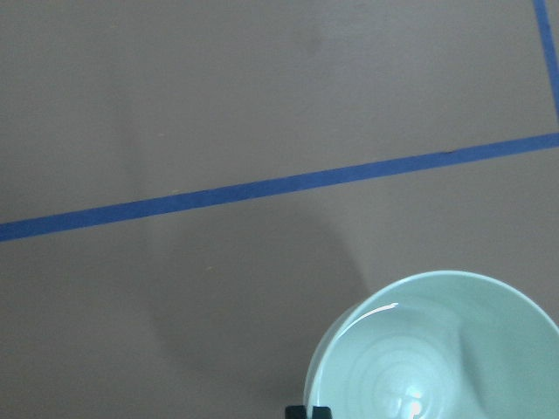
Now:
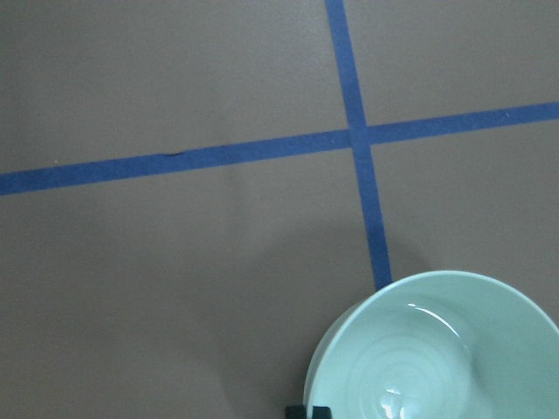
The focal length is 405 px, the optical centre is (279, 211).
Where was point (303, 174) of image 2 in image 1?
[518, 169]
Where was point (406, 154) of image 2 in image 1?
out of view
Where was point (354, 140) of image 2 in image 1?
[550, 145]
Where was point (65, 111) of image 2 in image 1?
[359, 126]
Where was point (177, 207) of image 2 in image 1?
[436, 194]
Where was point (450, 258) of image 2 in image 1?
out of view
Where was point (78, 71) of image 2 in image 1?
[366, 96]
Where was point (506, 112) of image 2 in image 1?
out of view
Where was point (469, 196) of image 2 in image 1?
out of view
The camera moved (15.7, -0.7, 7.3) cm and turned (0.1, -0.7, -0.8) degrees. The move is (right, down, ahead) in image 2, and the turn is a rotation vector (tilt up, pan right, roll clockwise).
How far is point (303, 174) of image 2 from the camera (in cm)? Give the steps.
Match in image 1: (518, 169)
Lens distortion: small
Corrected for the turn = (518, 169) rotated by (-0.1, 0.7, 0.8) degrees = (525, 173)
Parallax in x = 525 − 303 = 222 px
Pixels from centre = 525 − 279 = 246 px
Depth = (focal length × move right − pixels from centre × move ahead) / parallax = (405 × 15.7 − 246 × 7.3) / 222 = (6358.5 − 1795.8) / 222 = 4562.7 / 222 = 20.6 cm
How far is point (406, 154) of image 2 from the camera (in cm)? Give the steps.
Match in image 1: out of view, so can't triangulate
Estimated depth ≈ 21.4 cm
